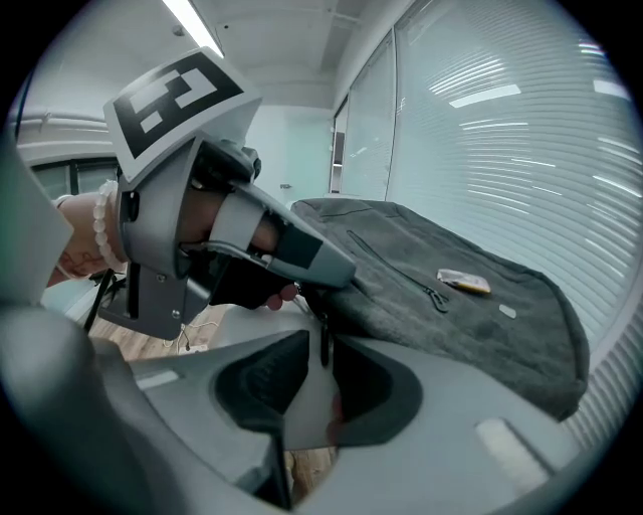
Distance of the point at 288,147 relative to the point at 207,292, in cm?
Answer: 312.1 centimetres.
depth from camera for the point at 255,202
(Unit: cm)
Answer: 8.2 centimetres.
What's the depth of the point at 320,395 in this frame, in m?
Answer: 0.078 metres.
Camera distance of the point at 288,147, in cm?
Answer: 241.7 centimetres.
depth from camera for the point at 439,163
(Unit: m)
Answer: 0.498 metres.
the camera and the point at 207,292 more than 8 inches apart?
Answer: No.
